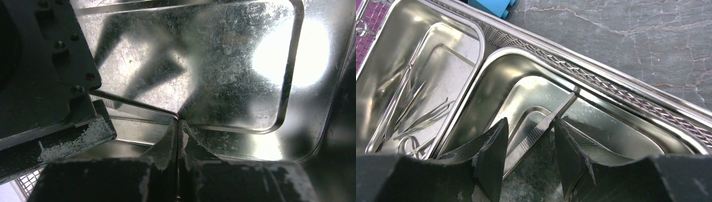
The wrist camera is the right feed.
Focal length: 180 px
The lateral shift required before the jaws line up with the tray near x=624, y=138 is 0.07 m to the right.
